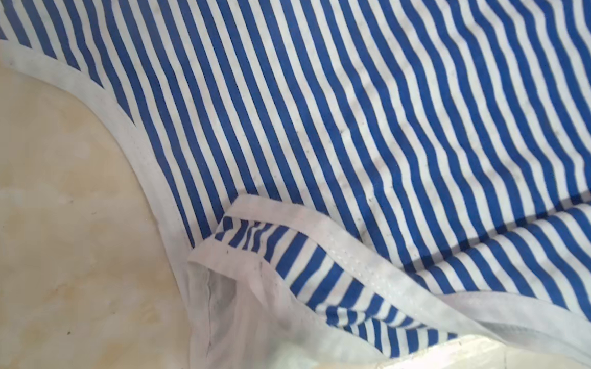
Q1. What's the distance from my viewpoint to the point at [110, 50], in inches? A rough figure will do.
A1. That's 7 inches.

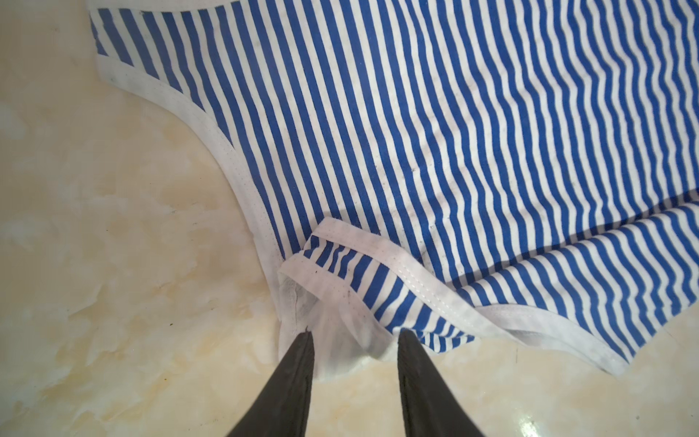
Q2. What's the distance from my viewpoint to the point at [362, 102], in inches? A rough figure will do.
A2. That's 6 inches.

